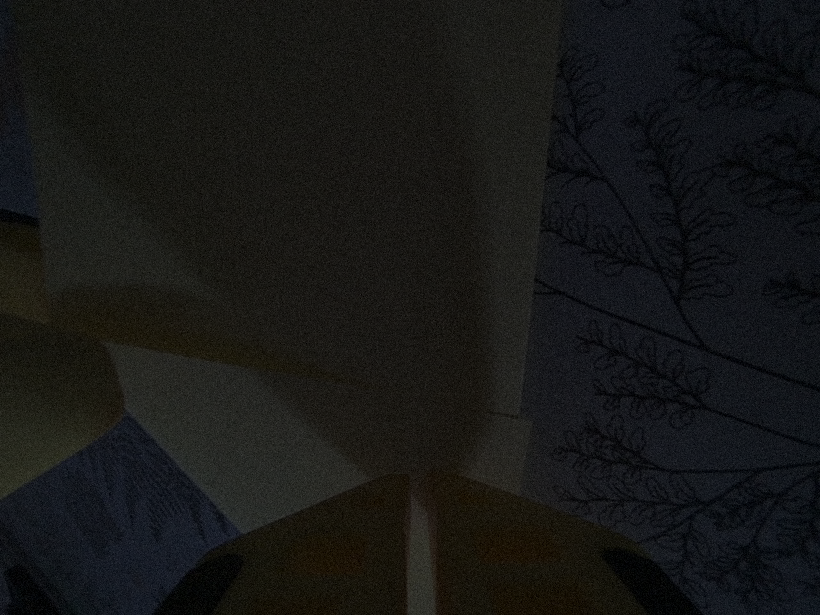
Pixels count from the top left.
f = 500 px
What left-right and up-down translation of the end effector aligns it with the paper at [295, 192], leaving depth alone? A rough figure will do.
left 24 millimetres / up 51 millimetres

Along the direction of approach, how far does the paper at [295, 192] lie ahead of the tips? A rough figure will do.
26 millimetres

